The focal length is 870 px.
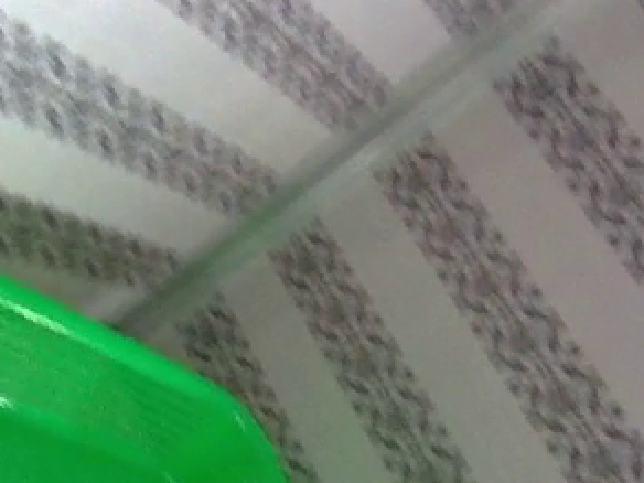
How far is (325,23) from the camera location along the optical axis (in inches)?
27.80

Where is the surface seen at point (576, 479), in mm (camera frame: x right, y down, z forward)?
(208, 196, 724)

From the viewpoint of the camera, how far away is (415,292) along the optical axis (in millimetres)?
818

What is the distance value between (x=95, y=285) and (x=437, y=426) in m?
0.360

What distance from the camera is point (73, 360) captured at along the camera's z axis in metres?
0.664

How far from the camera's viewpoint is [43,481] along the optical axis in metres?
0.642

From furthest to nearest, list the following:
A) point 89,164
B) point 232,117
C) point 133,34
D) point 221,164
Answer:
point 221,164, point 232,117, point 89,164, point 133,34

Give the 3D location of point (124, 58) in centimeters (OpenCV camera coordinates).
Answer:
(-14.3, -13.2, 62.6)

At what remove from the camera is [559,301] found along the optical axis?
2.494 feet

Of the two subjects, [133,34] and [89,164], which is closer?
[133,34]

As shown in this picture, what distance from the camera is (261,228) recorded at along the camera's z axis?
876mm

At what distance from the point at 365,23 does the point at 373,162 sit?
161 mm

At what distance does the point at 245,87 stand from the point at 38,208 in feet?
0.657

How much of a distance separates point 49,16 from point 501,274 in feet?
1.444

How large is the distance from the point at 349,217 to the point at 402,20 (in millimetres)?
198

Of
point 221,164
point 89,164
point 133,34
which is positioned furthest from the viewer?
point 221,164

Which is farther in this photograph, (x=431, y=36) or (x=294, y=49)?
(x=431, y=36)

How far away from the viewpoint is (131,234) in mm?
815

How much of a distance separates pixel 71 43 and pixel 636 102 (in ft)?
1.534

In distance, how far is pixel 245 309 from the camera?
35.17 inches

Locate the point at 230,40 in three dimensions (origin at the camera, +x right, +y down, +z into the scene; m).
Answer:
(-0.070, -0.151, 0.667)

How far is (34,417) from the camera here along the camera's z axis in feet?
2.209

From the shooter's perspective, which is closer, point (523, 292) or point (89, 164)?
point (89, 164)
